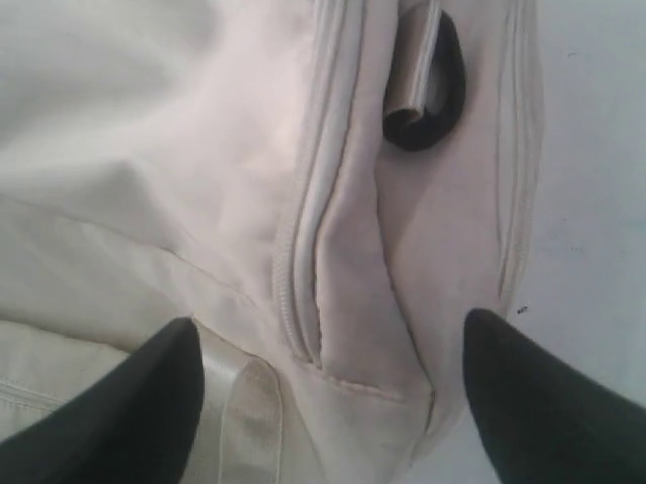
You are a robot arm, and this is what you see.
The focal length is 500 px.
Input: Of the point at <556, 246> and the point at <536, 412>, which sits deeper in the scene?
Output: The point at <556, 246>
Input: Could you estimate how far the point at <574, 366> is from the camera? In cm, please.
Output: 31.4 centimetres
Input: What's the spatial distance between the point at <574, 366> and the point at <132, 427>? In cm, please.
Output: 30.4 centimetres
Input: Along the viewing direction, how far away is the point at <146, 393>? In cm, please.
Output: 9.0 centimetres
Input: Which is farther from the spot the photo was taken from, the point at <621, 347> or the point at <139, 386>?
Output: The point at <621, 347>
